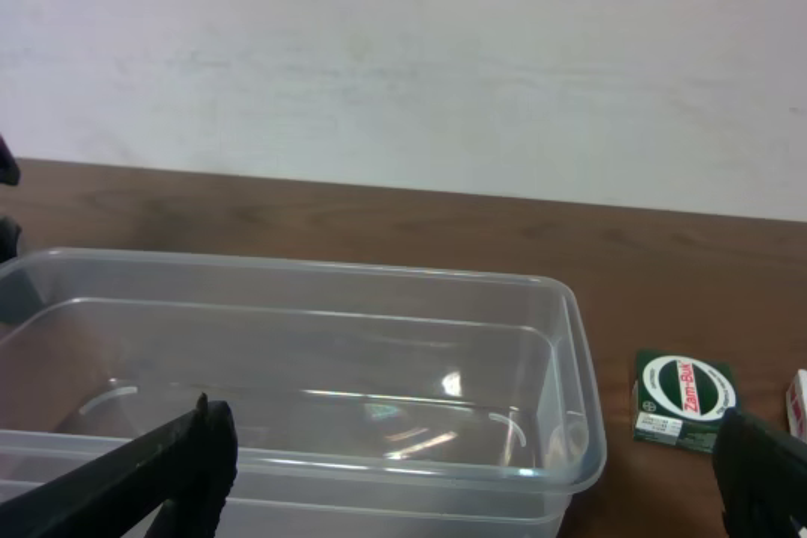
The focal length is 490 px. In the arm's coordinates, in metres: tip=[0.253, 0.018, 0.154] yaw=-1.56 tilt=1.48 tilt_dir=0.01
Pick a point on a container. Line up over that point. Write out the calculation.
Container: pixel (404, 375)
Going straight down, the gripper lands: below the image
Offset right in the image ≈ -0.046 m
Offset up in the image ≈ 0.169 m
Image right, in the arm's axes = (cos(yaw), sin(yaw)) = (cos(-1.56), sin(-1.56)) = (0.011, -1.000)
Image up, in the arm's axes = (-sin(yaw), cos(yaw)) = (1.000, 0.011)
Move = offset right × image right + offset up × image up = -0.046 × (0.011, -1.000) + 0.169 × (1.000, 0.011) = (0.168, 0.048) m
Target = tip + move = (0.253, 0.018) + (0.168, 0.048) = (0.421, 0.066) m
Distance to move = √(0.168² + 0.048²) = 0.175 m
Lined up before moving (within 0.02 m)? 0.175 ≥ 0.02, so no
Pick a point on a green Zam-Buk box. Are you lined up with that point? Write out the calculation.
Green Zam-Buk box: pixel (685, 393)
Going straight down, the gripper lands: below the image
Offset right in the image ≈ 0.129 m
Offset up in the image ≈ 0.156 m
Image right, in the arm's axes = (cos(yaw), sin(yaw)) = (cos(-1.56), sin(-1.56)) = (0.011, -1.000)
Image up, in the arm's axes = (-sin(yaw), cos(yaw)) = (1.000, 0.011)
Move = offset right × image right + offset up × image up = 0.129 × (0.011, -1.000) + 0.156 × (1.000, 0.011) = (0.157, -0.127) m
Target = tip + move = (0.253, 0.018) + (0.157, -0.127) = (0.410, -0.109) m
Distance to move = √(0.157² + (-0.127)²) = 0.202 m
Lined up (within 0.02 m)? 0.202 ≥ 0.02, so no
